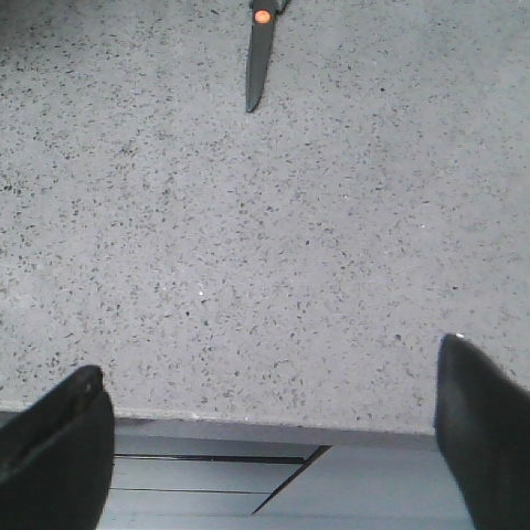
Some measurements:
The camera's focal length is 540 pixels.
Compute the left/right, up/down and forward/back components of the move to the scissors, in the hand frame. I need it in m. Answer in JSON. Use signs: + is right and up and forward. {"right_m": -0.010, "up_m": 0.083, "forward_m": 0.299}
